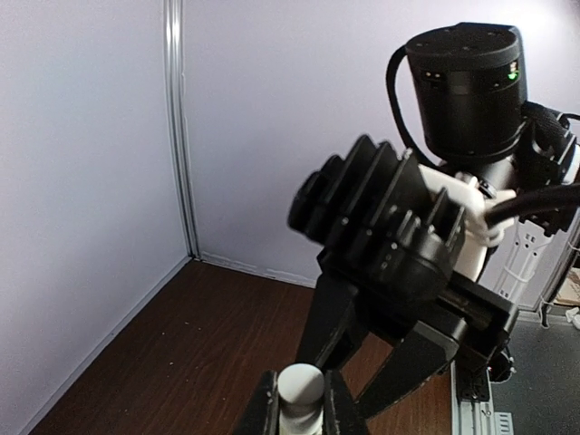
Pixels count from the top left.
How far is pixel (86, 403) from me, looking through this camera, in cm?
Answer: 41.1 centimetres.
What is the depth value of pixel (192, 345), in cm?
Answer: 57.5 centimetres.
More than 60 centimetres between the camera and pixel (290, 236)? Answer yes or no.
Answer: Yes.
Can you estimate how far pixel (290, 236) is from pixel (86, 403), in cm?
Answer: 60.2 centimetres.
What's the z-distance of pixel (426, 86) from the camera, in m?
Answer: 0.122 metres.
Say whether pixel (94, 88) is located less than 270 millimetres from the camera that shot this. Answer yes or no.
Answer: No.
